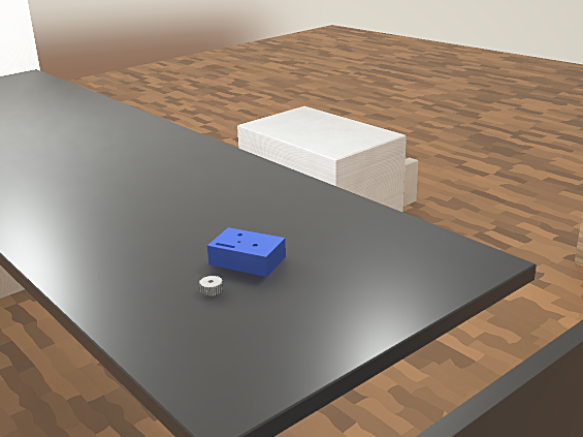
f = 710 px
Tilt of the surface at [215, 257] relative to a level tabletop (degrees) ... 90
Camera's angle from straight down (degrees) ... 65
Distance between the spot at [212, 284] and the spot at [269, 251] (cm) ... 11
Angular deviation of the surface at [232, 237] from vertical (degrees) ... 89
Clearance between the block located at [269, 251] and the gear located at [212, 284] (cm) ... 5
